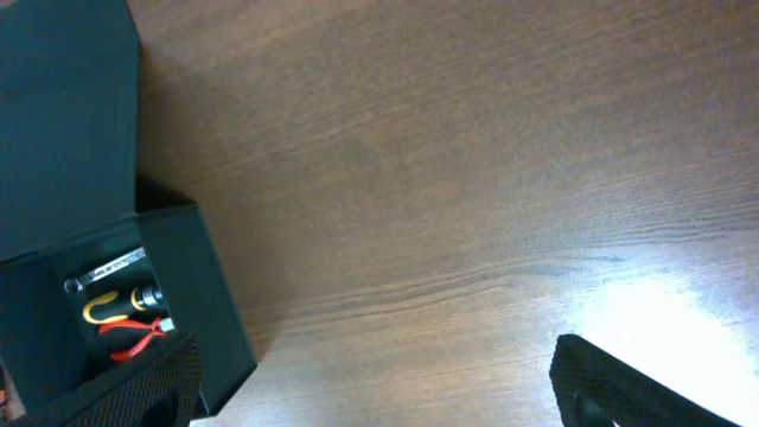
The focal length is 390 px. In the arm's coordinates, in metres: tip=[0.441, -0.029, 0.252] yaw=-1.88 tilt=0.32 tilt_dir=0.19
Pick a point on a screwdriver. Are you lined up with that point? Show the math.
Screwdriver: pixel (114, 306)
Spot straight below the gripper: (422, 210)
Gap right in the picture: about -0.305 m
Gap up in the picture: about -0.105 m
Picture right, in the arm's axes = (cos(yaw), sin(yaw)) = (cos(-1.88), sin(-1.88)) = (-0.304, -0.953)
Picture up, in the arm's axes = (-sin(yaw), cos(yaw)) = (0.953, -0.304)
Move = gap right * picture right + gap up * picture up = -0.305 * (-0.304, -0.953) + (-0.105) * (0.953, -0.304) = (-0.007, 0.323) m
New position = tip + move = (0.441, -0.029) + (-0.007, 0.323) = (0.434, 0.294) m
Length of the move = sqrt((-0.007)^2 + 0.323^2) = 0.323 m
Lined up (within 0.02 m)? 0.323 >= 0.02, so no
